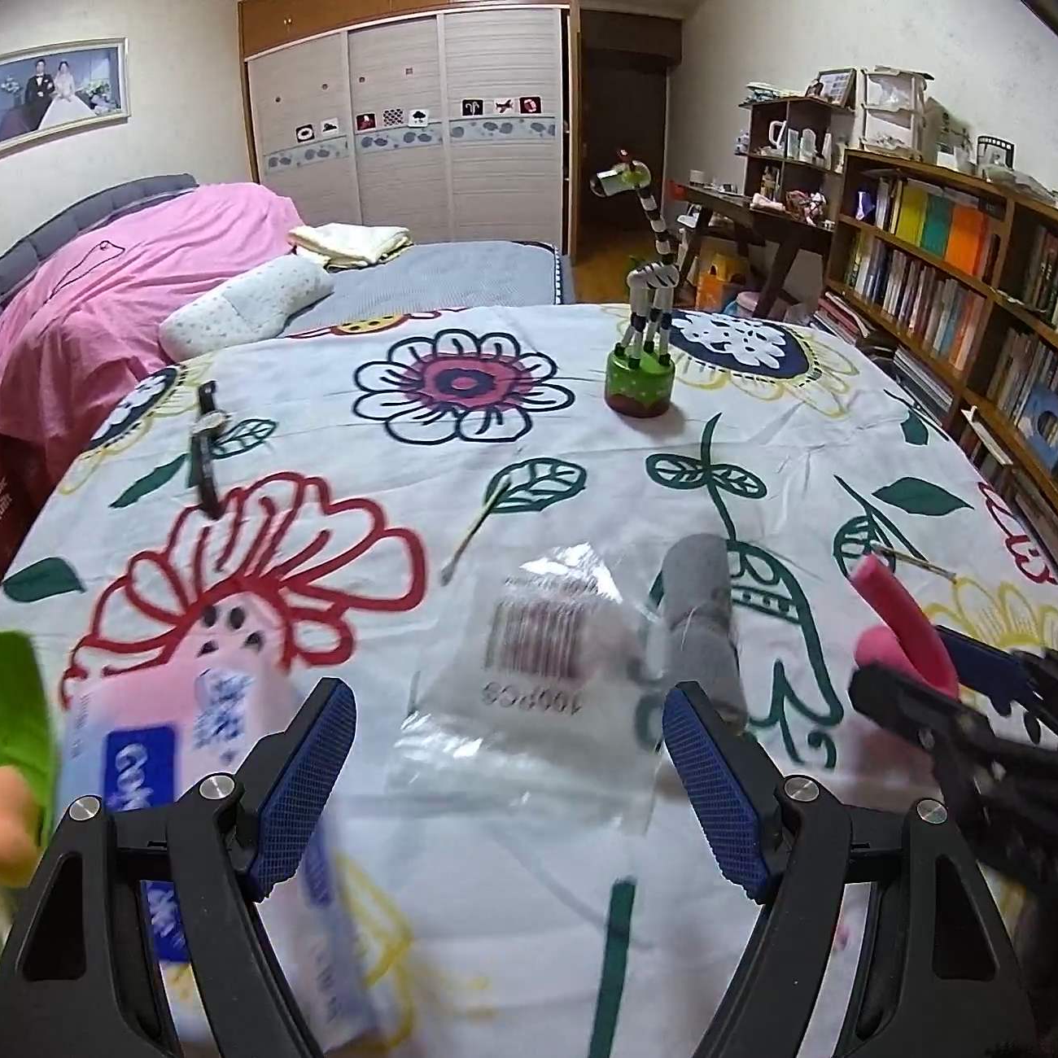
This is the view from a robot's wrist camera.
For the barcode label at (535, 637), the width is 3.2 centimetres.
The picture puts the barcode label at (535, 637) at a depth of 17.2 centimetres.
